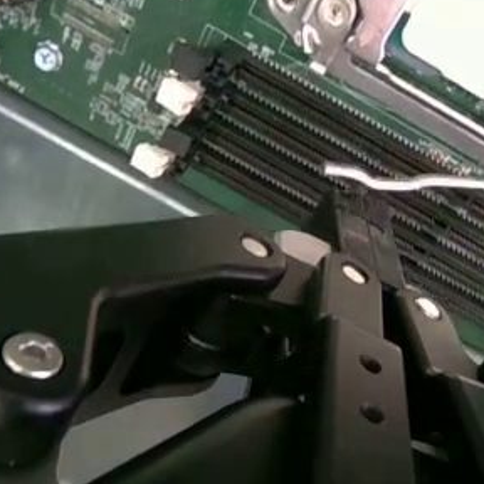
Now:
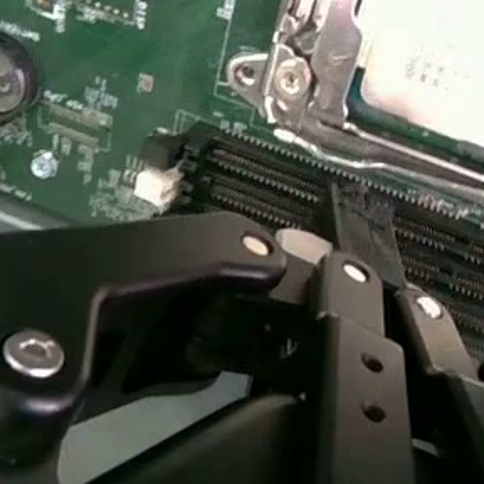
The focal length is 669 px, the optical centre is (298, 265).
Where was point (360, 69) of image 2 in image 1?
[406, 14]
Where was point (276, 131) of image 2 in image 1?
[307, 62]
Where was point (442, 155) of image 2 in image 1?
[461, 111]
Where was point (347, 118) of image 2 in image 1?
[381, 60]
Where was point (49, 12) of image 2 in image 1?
out of view
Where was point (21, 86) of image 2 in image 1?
out of view
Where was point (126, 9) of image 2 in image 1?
out of view
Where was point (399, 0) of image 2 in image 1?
out of view
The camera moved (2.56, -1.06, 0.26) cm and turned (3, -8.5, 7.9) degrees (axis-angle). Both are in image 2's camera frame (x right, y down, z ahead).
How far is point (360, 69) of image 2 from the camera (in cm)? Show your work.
Same point in image 1: (406, 14)
Lens distortion: small
With the camera's turn undone = (406, 14) rotated by (-3, 8.5, -7.9) degrees = (473, 27)
Disparity in x = 473 - 360 = 113 px
Pixels from centre = 473 - 298 = 175 px
Depth = (focal length * move right - pixels from centre * move ahead) / disparity = (669 * 2.56 - 175 * 0.26) / 113 = (1712.64 - 45.5) / 113 = 1667.14 / 113 = 14.8 cm
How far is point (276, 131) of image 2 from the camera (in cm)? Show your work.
Same point in image 1: (307, 62)
Lens distortion: small
With the camera's turn undone = (307, 62) rotated by (-3, 8.5, -7.9) degrees = (380, 92)
Disparity in x = 380 - 276 = 104 px
Pixels from centre = 380 - 298 = 82 px
Depth = (focal length * move right - pixels from centre * move ahead) / disparity = (669 * 2.56 - 82 * 0.26) / 104 = (1712.64 - 21.32) / 104 = 1691.32 / 104 = 16.3 cm
